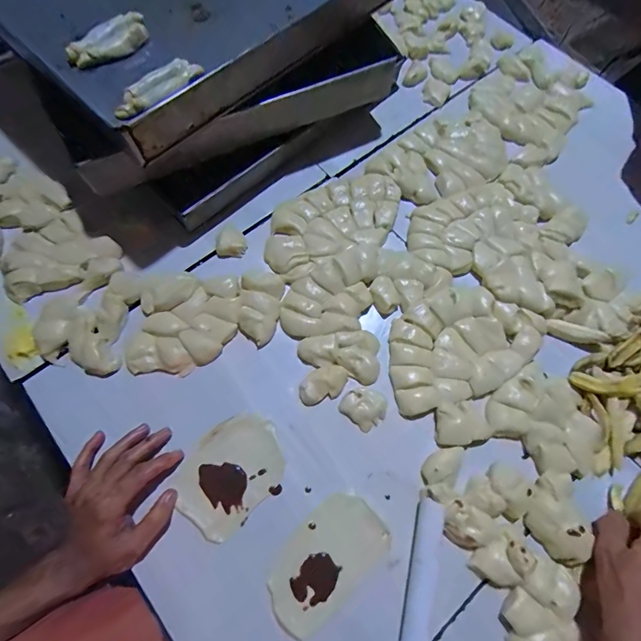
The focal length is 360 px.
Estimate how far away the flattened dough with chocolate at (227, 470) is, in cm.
40.7
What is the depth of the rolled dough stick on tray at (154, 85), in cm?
43.9
